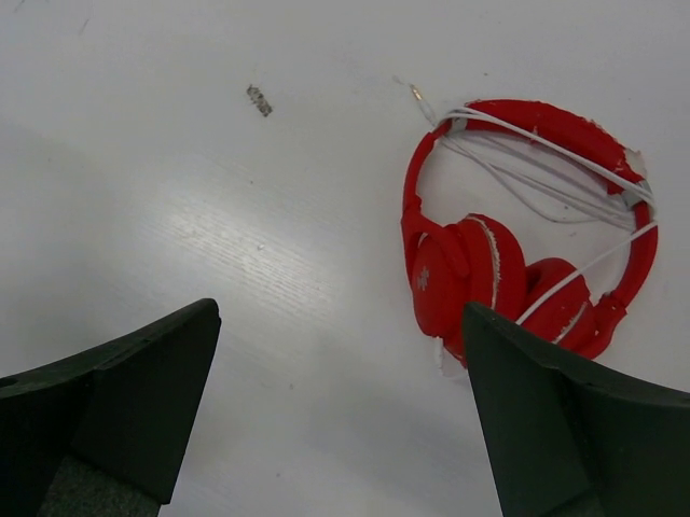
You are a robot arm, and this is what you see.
<question>How far apart are pixel x=453, y=400 and pixel x=264, y=98 in real space, point to point?</question>
<answer>27.9 cm.</answer>
<question>Could you estimate how far pixel x=640, y=197 is from the camera?</question>
<answer>28.9 cm.</answer>
<question>Can you tell me which is farther away, pixel x=354, y=18 or pixel x=453, y=400?</question>
<answer>Pixel x=354, y=18.</answer>
<question>dist pixel x=589, y=462 to pixel x=640, y=197?</question>
<answer>28.2 cm.</answer>
<question>How far back from the lens is pixel x=264, y=98?</question>
<answer>34.8 cm.</answer>
